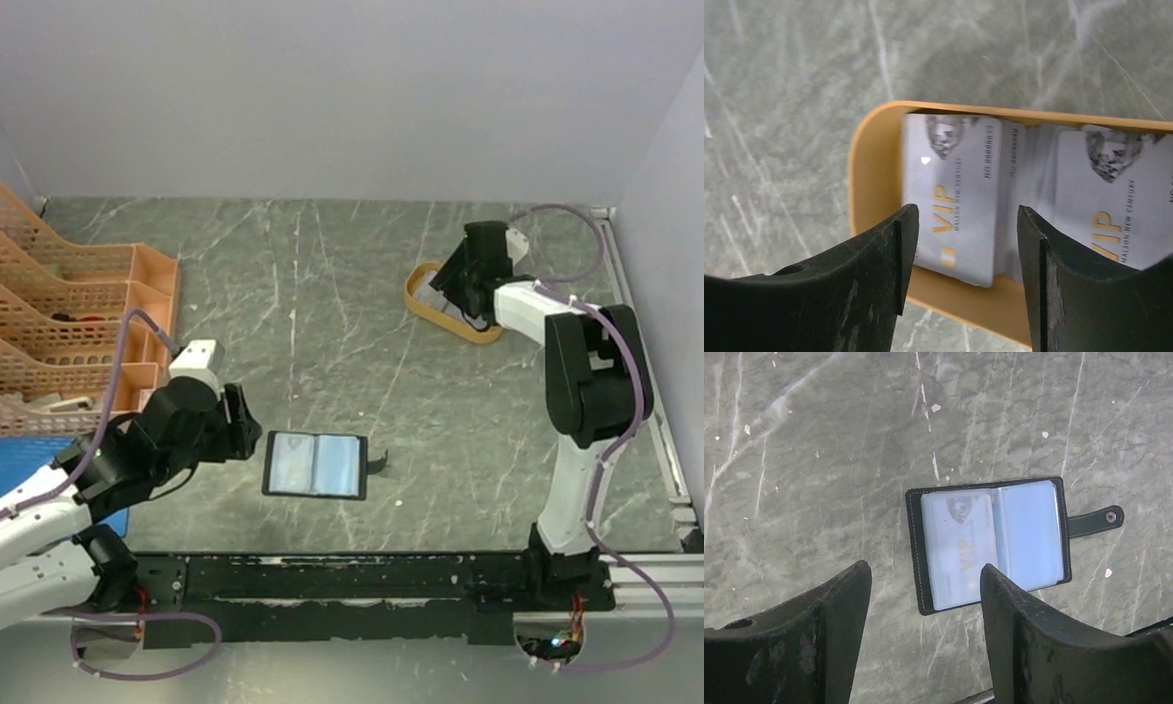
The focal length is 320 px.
would 2 cm of forward travel leave the gripper short of the tray near (872, 139)
(yes/no) -> yes
Lateral offset direction of the tray near (872, 139) relative to the TCP: left or right? -> left
